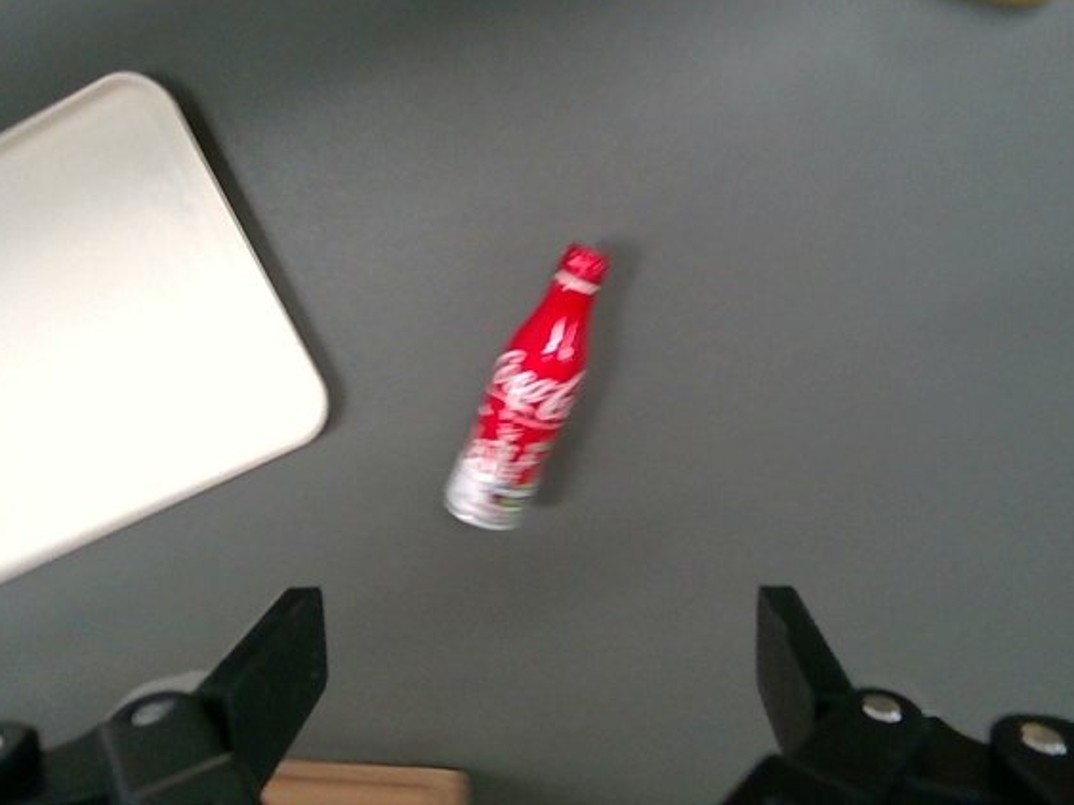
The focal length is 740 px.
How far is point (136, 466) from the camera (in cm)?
53.0
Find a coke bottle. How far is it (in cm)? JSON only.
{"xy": [529, 390], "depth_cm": 43.2}
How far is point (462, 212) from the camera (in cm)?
47.6
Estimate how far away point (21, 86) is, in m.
0.483
